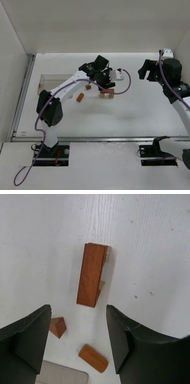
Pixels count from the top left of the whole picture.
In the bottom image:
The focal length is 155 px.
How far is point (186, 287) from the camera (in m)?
0.259
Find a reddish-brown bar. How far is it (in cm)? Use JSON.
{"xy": [92, 275], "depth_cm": 21.7}
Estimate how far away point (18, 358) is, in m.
0.077
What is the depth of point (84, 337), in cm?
33.3
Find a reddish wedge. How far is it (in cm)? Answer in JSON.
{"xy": [57, 326], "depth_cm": 30.5}
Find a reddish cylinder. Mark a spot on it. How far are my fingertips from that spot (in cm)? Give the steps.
Where the fingertips would meet: at (77, 308), depth ≈ 14.9 cm
Reddish cylinder: at (94, 358), depth ≈ 31.2 cm
Ahead = object depth - fingertip depth = 31.2 - 14.9 = 16.3 cm
Right of the fingertips ≈ 2.7 cm
Down from the fingertips ≈ 12.0 cm
Total distance = √(ahead² + right² + down²) = √(16.3² + 2.7² + 12.0²) = 20.4 cm
